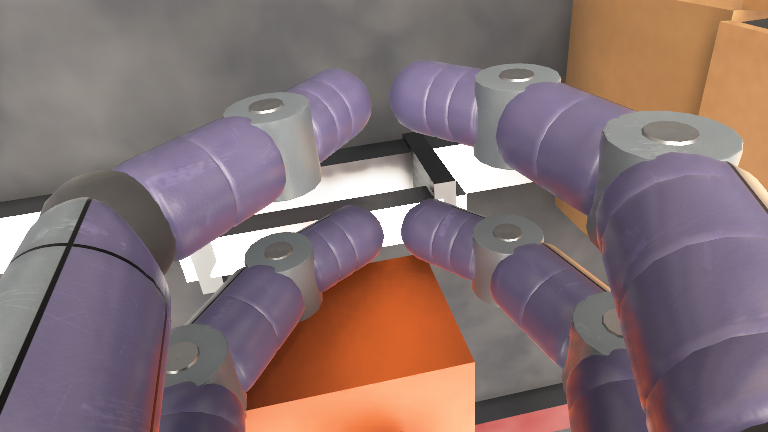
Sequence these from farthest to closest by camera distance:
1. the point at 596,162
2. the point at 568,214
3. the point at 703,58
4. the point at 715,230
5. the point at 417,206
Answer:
the point at 568,214 > the point at 703,58 > the point at 417,206 > the point at 596,162 > the point at 715,230

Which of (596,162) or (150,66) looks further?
(150,66)

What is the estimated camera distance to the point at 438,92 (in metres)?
0.125

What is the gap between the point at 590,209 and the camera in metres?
0.096

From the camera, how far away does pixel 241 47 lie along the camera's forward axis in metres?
0.246

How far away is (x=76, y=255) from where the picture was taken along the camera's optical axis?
6.9 centimetres

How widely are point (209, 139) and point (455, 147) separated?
0.612 ft

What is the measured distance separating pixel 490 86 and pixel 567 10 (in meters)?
0.188

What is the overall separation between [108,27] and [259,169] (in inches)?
7.03

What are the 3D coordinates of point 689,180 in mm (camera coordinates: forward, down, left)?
(71, -5, -42)

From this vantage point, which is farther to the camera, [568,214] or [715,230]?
[568,214]

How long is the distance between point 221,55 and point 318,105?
0.150 meters

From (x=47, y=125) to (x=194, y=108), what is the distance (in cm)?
6.9

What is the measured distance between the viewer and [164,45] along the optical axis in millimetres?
240

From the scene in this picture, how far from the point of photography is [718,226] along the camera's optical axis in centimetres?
6.2

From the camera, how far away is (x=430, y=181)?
23.4cm

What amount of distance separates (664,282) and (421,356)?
8.0 centimetres

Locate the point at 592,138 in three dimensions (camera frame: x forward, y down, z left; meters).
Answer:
(0.092, -0.014, -0.037)

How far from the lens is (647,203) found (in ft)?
0.237

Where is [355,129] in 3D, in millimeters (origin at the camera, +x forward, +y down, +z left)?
(133, -22, 7)

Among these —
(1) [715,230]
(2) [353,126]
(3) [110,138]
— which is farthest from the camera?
(3) [110,138]

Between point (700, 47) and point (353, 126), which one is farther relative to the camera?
point (700, 47)

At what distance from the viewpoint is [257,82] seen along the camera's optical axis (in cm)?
25.6
